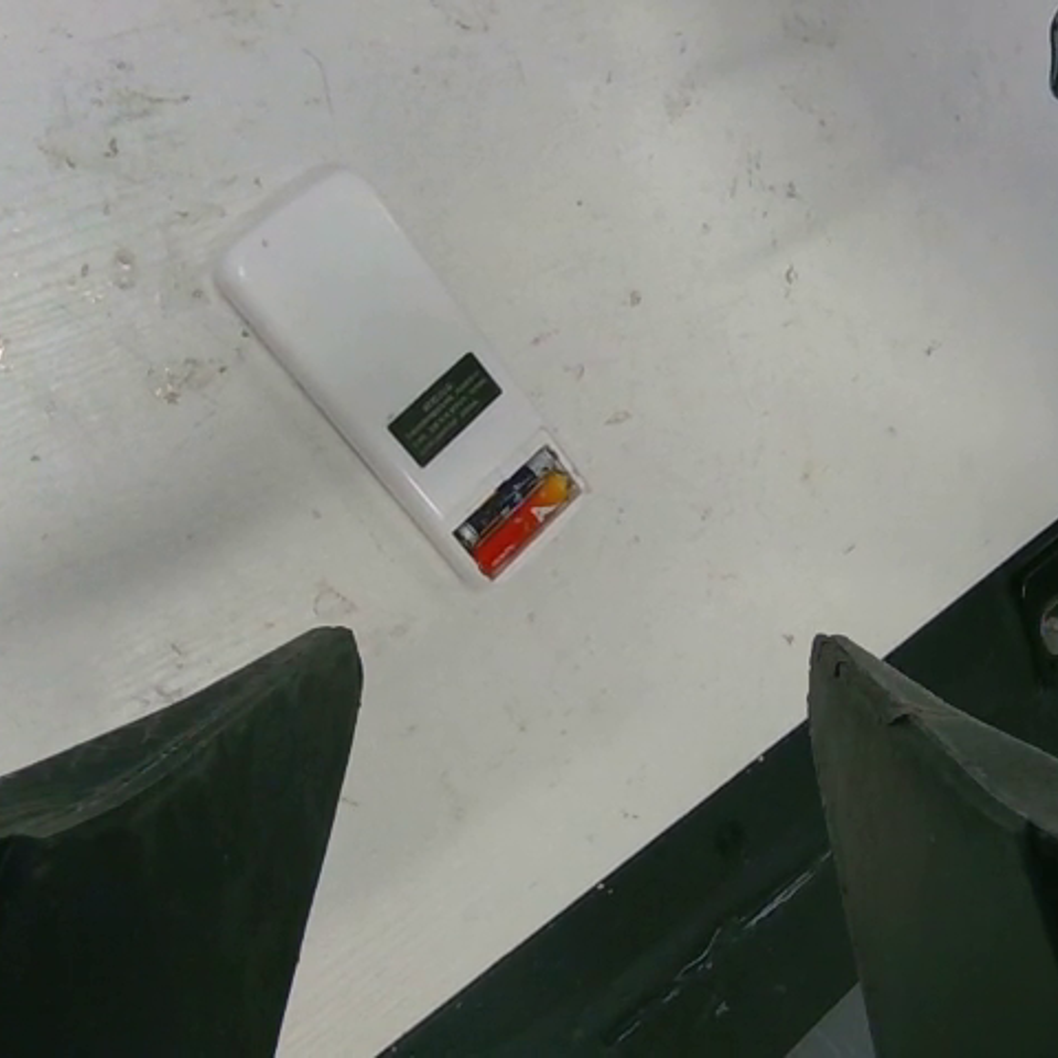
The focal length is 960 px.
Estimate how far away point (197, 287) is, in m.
0.273
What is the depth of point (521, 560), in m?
0.320
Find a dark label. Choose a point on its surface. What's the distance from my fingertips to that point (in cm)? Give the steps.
Where the fingertips would meet: pixel (581, 649), depth ~ 14.9 cm
Dark label: pixel (466, 391), depth ~ 30.0 cm
Forward = object depth - fingertip depth = 30.0 - 14.9 = 15.1 cm
Right of the fingertips ~ -4.1 cm
Down from the fingertips ~ -6.4 cm
Straight-line distance = sqrt(forward**2 + right**2 + down**2) = sqrt(15.1**2 + (-4.1)**2 + (-6.4)**2) = 16.9 cm
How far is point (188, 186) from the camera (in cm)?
27.0
